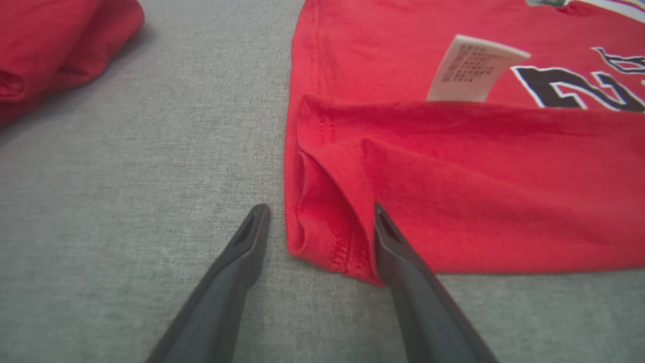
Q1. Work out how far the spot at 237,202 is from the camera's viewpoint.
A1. Approx. 104 mm

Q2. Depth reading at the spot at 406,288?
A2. Approx. 69 mm

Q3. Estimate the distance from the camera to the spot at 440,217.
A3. Approx. 98 mm

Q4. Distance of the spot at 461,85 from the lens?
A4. Approx. 104 mm

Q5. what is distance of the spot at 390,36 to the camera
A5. Approx. 171 mm

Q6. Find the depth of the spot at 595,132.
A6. Approx. 117 mm

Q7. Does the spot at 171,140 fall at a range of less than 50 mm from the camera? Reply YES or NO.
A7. NO

